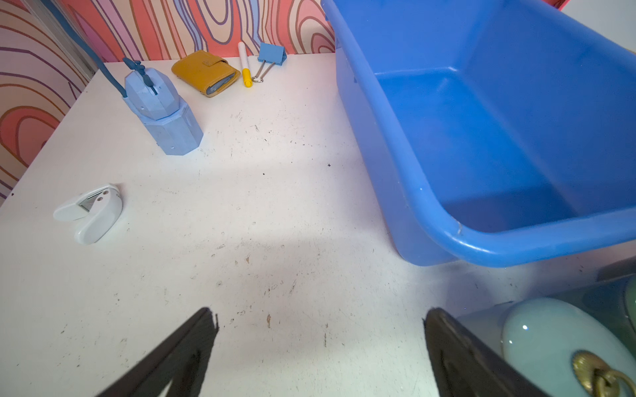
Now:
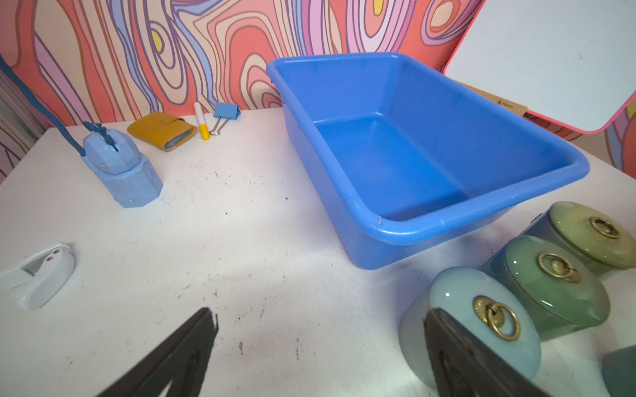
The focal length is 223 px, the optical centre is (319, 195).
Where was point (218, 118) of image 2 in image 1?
[262, 62]
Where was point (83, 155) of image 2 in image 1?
[125, 96]
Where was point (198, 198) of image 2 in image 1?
[236, 154]
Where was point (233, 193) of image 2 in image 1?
[272, 152]
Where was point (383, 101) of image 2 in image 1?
[461, 52]
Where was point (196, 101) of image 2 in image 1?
[240, 41]
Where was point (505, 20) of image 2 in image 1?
out of view
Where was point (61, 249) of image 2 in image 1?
[109, 191]
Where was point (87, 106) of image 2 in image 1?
[135, 39]
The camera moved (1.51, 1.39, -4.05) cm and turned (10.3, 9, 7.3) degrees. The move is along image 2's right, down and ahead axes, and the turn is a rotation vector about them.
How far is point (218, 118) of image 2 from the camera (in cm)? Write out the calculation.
Same point in image 1: (262, 62)
Lens distortion: small, but non-square pixels can throw off triangulation
Estimated depth ≈ 49.5 cm
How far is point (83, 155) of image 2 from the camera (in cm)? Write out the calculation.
Same point in image 1: (125, 96)
Lens distortion: small
With the camera's turn undone = (125, 96) rotated by (-10.3, -9, -7.3) degrees = (57, 158)
Shift in x = 57 - 83 = -26 px
Pixels from centre = 57 - 319 = -262 px
Depth = (focal length · move right - pixels from centre · move ahead) / shift = (223 · 1.51 - (-262) · (-4.05)) / (-26) = (336.73 - 1061.1) / (-26) = -724.37 / (-26) = 27.9 cm
